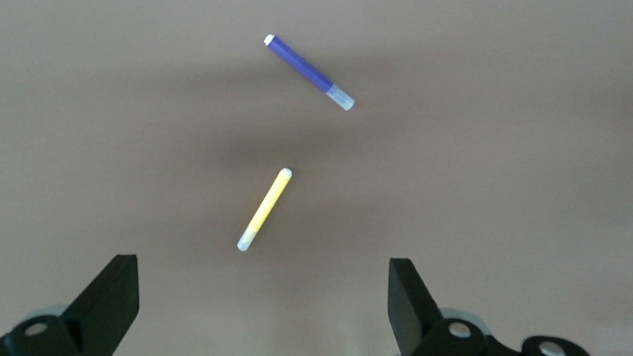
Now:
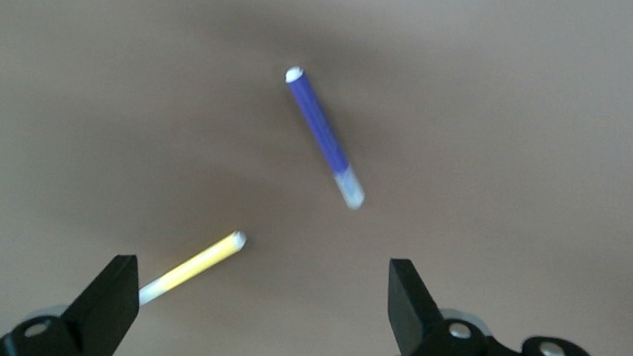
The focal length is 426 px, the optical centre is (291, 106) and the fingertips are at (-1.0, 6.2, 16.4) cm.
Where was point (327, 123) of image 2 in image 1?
[305, 61]
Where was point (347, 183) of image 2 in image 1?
[337, 95]
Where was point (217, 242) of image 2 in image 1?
[274, 181]
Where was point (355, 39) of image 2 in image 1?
out of view
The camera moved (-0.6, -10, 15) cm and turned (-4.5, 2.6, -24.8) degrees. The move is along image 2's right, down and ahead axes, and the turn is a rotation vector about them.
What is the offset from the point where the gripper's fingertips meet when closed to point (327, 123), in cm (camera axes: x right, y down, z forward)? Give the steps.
Match in image 1: (305, 61)
Lens distortion: small
With the camera's turn undone = (305, 61) rotated by (4.5, -2.6, 24.8) degrees = (311, 34)
Disparity in y = 34 − 123 = -89 px
Pixels from centre = 34 − 106 = -72 px
Depth = (focal length × move down − pixels from centre × move ahead) ÷ disparity = (426 × (-10) − (-72) × 15) ÷ (-89) = (-4260 − (-1080)) ÷ (-89) = -3180 ÷ (-89) = 35.7 cm
Right of the camera = (x − centre x) × depth ÷ focal length = (327 − 291) × 35.7 ÷ 426 = 3.0 cm
Down from the camera = (y − centre y) × depth ÷ focal length = (123 − 106) × 35.7 ÷ 426 = 1.4 cm
From the fingertips = (right, down, depth) − fingertips = (3.0, 1.4, 35.7) − (-1.0, 6.2, 16.4) = (4.0, -4.8, 19.3) cm
Would closing now pinch that exact spot? no
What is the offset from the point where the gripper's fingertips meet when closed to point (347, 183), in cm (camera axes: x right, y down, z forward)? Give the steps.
Match in image 1: (337, 95)
Lens distortion: small
With the camera's turn undone = (337, 95) rotated by (4.5, -2.6, 24.8) degrees = (326, 79)
Disparity in y = 79 − 183 = -104 px
Pixels from centre = 79 − 106 = -27 px
Depth = (focal length × move down − pixels from centre × move ahead) ÷ disparity = (426 × (-10) − (-27) × 15) ÷ (-104) = (-4260 − (-405)) ÷ (-104) = -3855 ÷ (-104) = 37.1 cm
Right of the camera = (x − centre x) × depth ÷ focal length = (347 − 291) × 37.1 ÷ 426 = 4.9 cm
Down from the camera = (y − centre y) × depth ÷ focal length = (183 − 106) × 37.1 ÷ 426 = 6.7 cm
From the fingertips = (right, down, depth) − fingertips = (4.9, 6.7, 37.1) − (-1.0, 6.2, 16.4) = (5.9, 0.5, 20.7) cm
Would closing now pinch that exact spot? no
